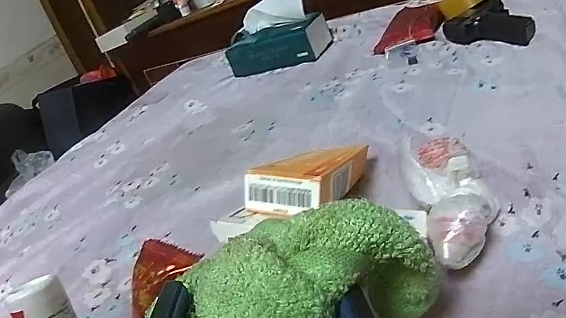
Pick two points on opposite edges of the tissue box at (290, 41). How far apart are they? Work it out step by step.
Physical span ≈ 16.5 cm
Opposite edges: (227, 57), (330, 32)
Span in the image = sqrt((330 - 227)^2 + (57 - 32)^2) = 106 px
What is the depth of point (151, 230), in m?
0.374
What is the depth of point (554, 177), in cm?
22.2
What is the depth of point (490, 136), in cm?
28.7
